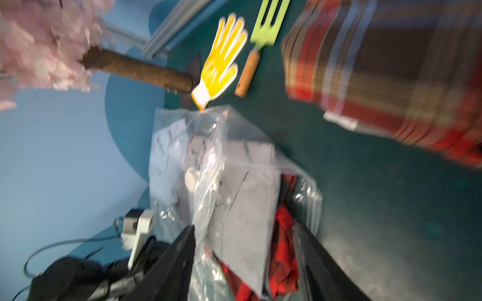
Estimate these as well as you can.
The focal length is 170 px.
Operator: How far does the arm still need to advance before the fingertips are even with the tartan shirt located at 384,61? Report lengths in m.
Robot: about 0.090 m
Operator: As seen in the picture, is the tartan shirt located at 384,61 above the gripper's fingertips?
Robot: yes
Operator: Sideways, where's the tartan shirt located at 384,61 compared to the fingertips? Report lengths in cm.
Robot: right: 11.6 cm
